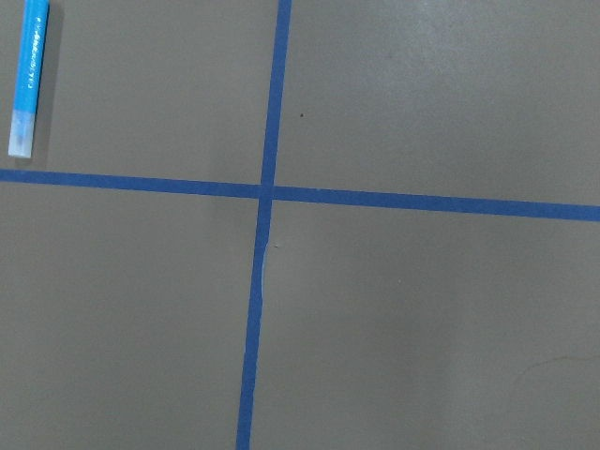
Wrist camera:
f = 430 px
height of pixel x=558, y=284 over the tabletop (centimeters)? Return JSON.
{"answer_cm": 0}

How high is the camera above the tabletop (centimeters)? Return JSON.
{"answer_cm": 30}

